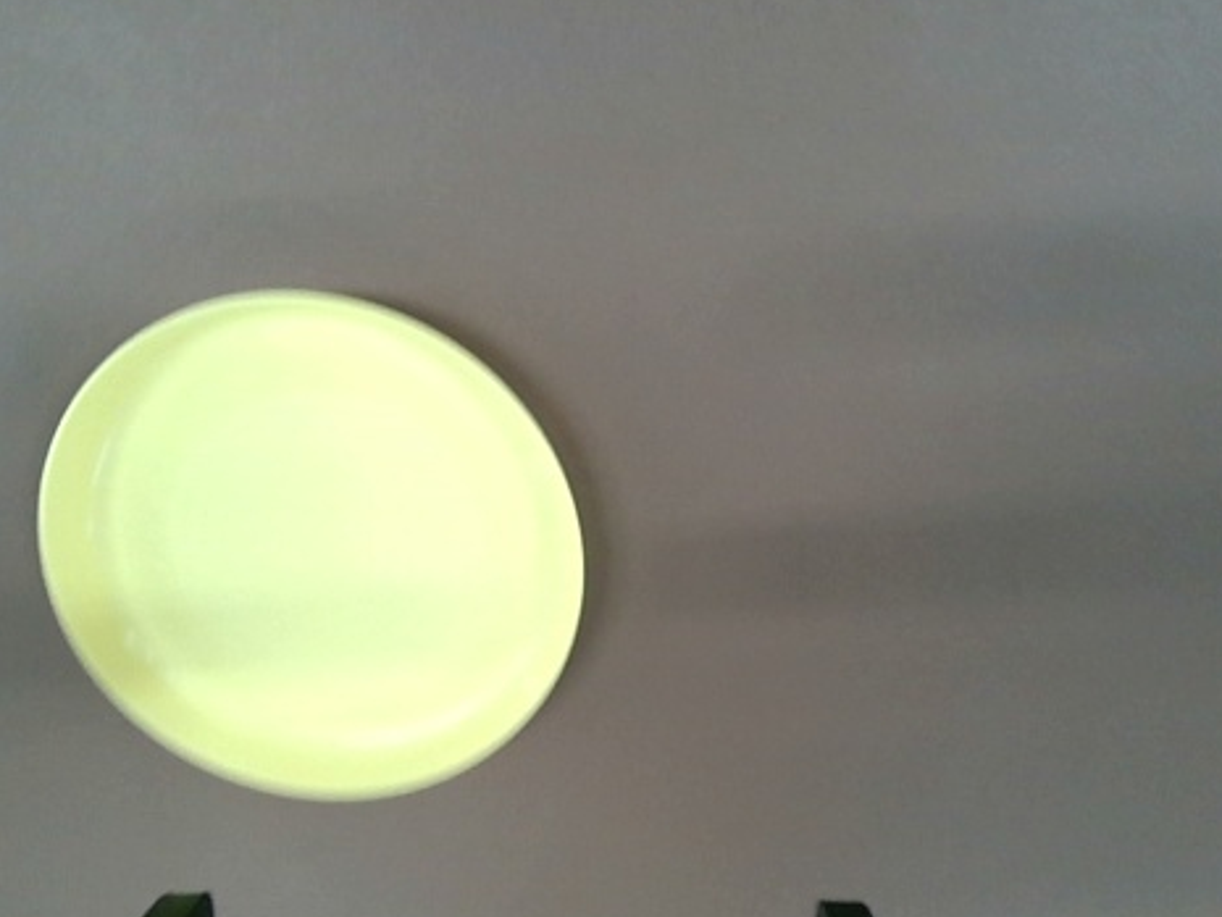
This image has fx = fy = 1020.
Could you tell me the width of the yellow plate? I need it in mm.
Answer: 185 millimetres
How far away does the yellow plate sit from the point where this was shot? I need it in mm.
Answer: 357 millimetres
